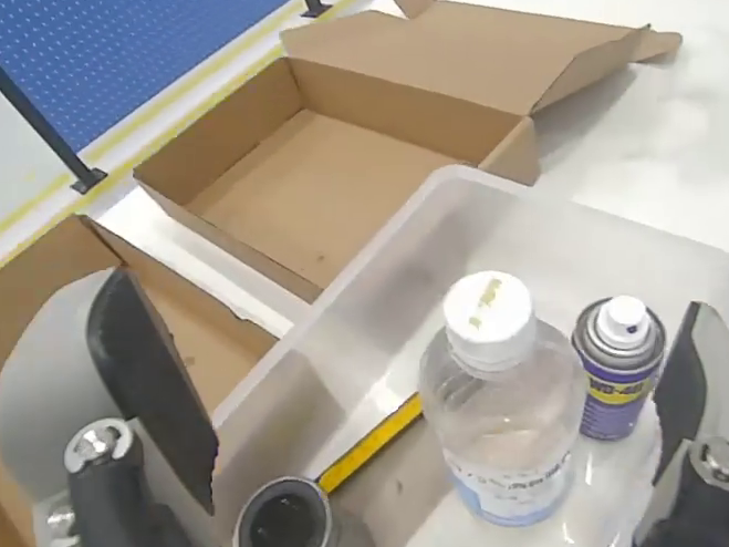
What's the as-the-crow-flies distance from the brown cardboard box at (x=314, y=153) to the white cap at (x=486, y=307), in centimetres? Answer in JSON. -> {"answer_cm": 42.6}
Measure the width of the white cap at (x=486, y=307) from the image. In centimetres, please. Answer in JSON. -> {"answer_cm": 3.0}
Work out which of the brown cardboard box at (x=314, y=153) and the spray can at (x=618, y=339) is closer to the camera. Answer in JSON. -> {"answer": "spray can"}
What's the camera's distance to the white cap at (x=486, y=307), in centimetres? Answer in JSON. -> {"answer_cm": 18.5}
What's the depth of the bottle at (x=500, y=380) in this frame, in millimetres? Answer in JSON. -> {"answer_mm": 194}
